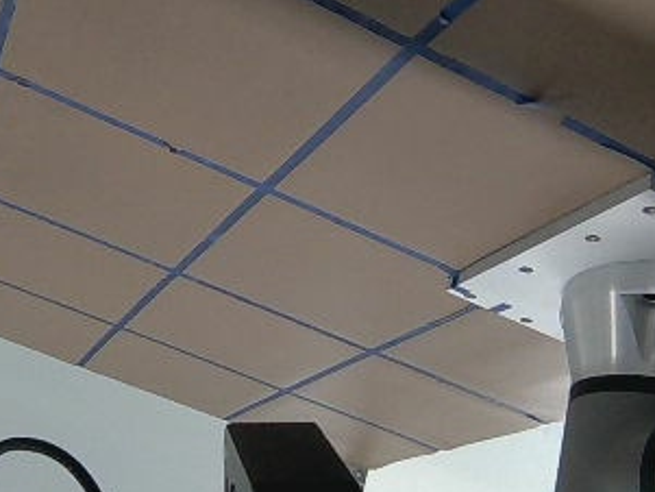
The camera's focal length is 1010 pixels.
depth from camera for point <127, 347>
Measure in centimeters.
130.6 centimeters.

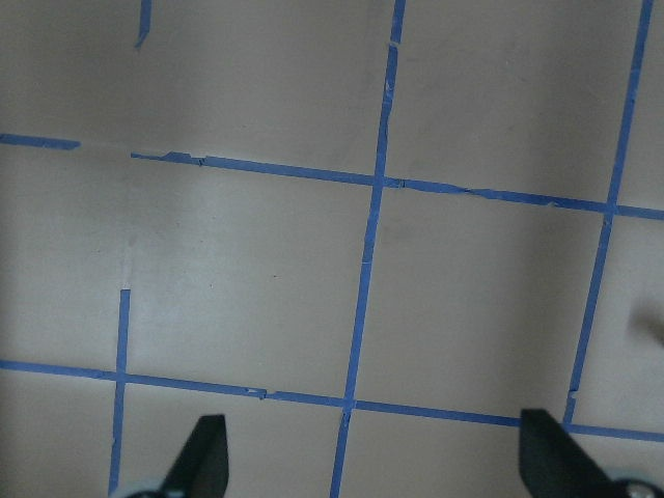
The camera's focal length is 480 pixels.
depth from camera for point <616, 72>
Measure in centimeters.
47.2 centimeters.

